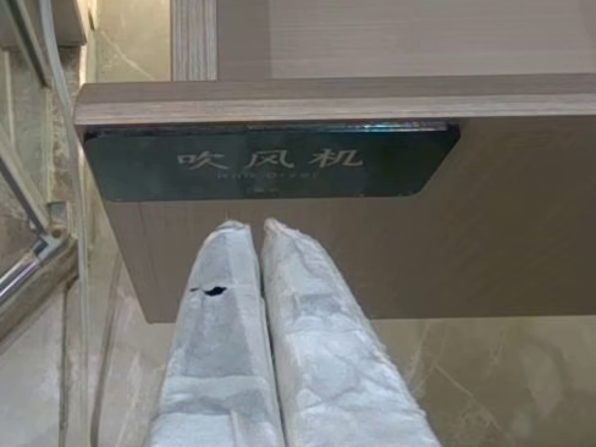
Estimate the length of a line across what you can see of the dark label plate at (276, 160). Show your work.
Actual size ≈ 9.7 cm
Edges: (91, 164), (444, 157)
Size in pixels = sqrt((444 - 91)^2 + (164 - 157)^2) = 353 px
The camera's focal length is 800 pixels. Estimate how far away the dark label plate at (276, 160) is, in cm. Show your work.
Depth = focal length * actual size / size in pixels = 800 * 9.7 / 353 = 22.0 cm
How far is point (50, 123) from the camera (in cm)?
62.2
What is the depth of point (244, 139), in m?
0.208
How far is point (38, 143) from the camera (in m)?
0.613
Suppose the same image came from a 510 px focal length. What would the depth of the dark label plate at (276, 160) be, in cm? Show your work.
Depth = focal length * actual size / size in pixels = 510 * 9.7 / 353 = 14.0 cm
